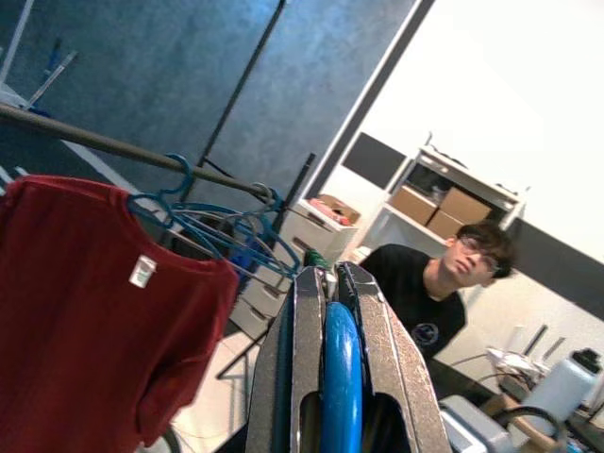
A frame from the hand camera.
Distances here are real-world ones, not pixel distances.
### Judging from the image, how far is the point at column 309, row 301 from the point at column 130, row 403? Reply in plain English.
679 millimetres

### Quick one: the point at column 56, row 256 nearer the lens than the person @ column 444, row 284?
yes

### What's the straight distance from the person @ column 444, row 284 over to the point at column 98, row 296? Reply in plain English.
Around 1039 millimetres.

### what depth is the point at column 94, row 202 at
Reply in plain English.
It's about 512 millimetres away.

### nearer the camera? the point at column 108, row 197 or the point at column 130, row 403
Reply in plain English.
The point at column 108, row 197, by the look of it.

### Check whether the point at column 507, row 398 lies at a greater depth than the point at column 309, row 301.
yes

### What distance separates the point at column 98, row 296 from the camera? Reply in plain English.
About 544 millimetres from the camera.

